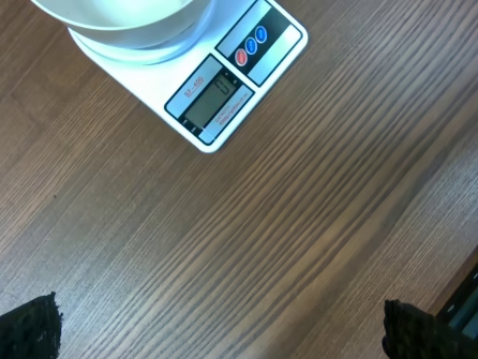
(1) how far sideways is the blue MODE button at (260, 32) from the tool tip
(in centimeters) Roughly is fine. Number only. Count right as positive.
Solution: 3
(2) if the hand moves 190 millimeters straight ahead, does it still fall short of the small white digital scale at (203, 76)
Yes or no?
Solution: Yes
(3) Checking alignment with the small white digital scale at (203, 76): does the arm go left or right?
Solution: left
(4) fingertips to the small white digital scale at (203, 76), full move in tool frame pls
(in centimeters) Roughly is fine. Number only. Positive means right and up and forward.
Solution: [-2, 3, 26]
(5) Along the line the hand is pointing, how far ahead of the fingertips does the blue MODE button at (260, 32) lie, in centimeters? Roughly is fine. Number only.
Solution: 28
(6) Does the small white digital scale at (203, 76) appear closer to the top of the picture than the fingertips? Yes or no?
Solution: Yes
